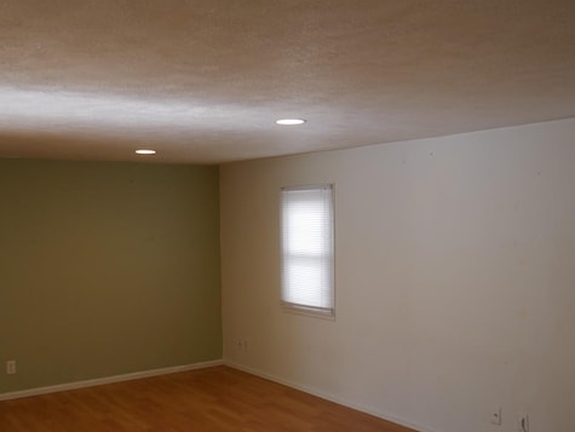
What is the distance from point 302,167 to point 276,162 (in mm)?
398

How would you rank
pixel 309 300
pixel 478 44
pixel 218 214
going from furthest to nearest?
pixel 218 214
pixel 309 300
pixel 478 44

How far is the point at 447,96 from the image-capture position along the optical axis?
10.2 feet

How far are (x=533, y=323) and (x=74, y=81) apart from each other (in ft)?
10.3

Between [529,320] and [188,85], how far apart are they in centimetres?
274

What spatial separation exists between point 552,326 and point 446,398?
1.05 metres

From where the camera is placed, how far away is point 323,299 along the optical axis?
582 centimetres

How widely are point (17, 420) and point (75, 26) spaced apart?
4373 mm

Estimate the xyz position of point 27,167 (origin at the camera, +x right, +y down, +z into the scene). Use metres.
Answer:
(-2.42, -0.45, 5.99)

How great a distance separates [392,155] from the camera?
203 inches

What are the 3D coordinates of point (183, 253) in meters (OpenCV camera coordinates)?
(-1.11, 0.40, 6.93)

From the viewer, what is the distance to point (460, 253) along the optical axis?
4652 millimetres

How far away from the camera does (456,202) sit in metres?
4.69

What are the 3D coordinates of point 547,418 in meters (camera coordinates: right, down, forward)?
(1.62, 1.26, 4.09)

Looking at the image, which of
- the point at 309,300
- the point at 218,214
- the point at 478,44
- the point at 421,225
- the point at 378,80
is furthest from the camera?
the point at 218,214

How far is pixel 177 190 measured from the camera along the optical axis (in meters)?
6.90

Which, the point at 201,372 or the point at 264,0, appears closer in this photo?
the point at 264,0

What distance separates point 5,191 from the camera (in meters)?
5.88

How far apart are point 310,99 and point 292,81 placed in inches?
17.2

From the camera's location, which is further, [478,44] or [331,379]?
[331,379]

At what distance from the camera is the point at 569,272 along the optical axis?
3.99 meters

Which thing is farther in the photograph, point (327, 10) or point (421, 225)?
point (421, 225)

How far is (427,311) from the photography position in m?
4.87
